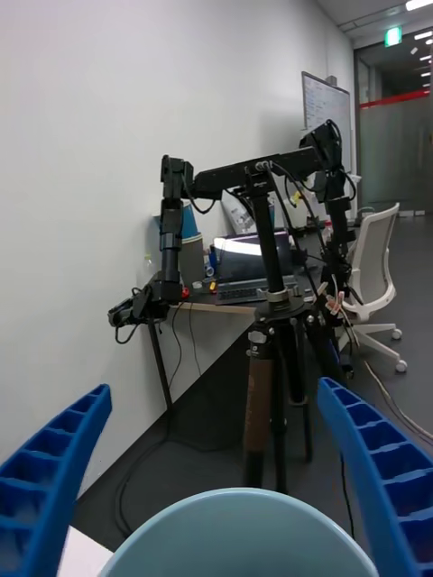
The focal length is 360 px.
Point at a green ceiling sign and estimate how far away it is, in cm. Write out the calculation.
Location: (391, 37)
Opposite edges: (384, 37), (401, 37)
Size in the image = 401 - 384 = 17 px
Actual size ≈ 23.0 cm
Depth = focal length × actual size / size in the image = 360 × 23.0 / 17 = 487.1 cm
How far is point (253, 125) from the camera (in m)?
2.70
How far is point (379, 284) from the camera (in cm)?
214.1
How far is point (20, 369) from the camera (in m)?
1.25
